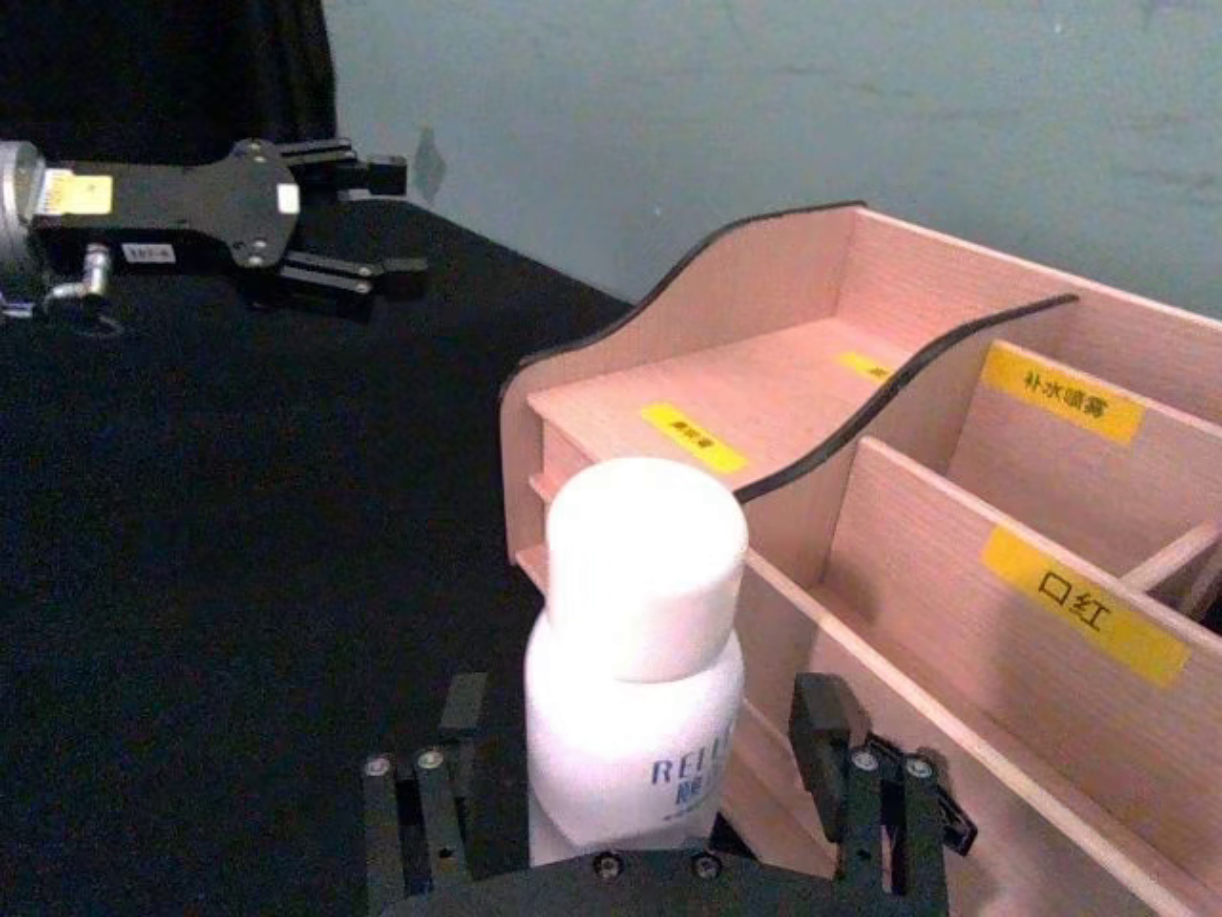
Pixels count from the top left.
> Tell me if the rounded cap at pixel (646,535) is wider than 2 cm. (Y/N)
Y
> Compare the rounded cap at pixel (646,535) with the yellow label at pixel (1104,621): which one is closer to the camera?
The rounded cap
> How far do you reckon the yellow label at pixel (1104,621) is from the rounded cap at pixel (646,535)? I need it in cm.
13.1 cm
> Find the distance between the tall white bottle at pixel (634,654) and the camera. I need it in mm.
127 mm
